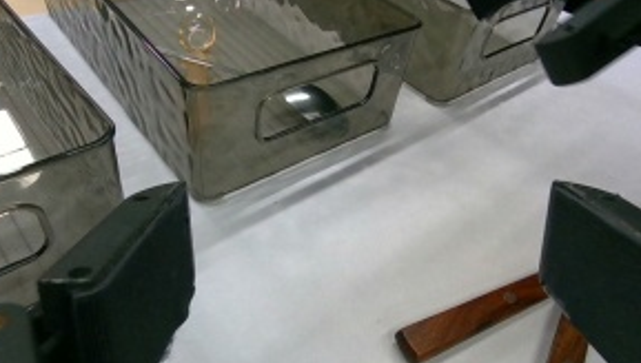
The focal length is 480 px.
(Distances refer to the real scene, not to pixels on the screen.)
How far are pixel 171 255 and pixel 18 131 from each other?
250mm

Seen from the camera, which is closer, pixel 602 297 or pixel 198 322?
pixel 602 297

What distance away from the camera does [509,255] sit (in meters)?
0.264

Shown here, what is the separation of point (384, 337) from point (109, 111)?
0.220 metres

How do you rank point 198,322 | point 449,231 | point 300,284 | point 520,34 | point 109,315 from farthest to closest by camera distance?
point 520,34, point 449,231, point 300,284, point 198,322, point 109,315

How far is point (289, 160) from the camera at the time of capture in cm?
28.4

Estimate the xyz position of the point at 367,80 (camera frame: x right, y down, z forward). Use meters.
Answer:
(0.030, -0.065, 0.307)

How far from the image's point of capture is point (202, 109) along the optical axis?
219 mm

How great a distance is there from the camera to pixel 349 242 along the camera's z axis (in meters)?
0.257

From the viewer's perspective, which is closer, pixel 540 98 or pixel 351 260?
pixel 351 260

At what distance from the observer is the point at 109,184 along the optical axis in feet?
0.640

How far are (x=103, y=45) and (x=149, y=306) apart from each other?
0.261 m

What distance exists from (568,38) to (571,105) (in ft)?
0.858

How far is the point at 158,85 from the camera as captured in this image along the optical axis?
0.781 feet

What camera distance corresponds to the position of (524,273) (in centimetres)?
25.6

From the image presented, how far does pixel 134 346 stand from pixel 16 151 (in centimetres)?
24.7

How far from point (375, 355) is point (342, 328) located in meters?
0.019

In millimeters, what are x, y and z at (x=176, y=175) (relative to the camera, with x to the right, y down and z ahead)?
(-81, -3, 274)

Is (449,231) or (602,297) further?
(449,231)

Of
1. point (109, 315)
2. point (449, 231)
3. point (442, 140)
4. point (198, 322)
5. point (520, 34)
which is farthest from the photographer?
point (520, 34)

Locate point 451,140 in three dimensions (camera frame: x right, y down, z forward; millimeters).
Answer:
(91, -28, 332)

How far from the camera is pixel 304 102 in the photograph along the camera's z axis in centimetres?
33.3

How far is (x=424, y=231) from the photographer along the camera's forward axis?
0.883 ft
